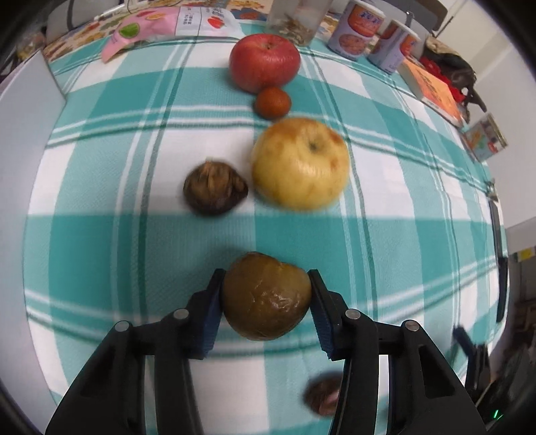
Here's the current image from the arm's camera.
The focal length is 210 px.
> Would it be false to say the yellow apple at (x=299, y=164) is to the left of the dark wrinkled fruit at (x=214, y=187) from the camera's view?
yes
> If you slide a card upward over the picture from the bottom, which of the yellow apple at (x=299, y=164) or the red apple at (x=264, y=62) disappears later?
the red apple
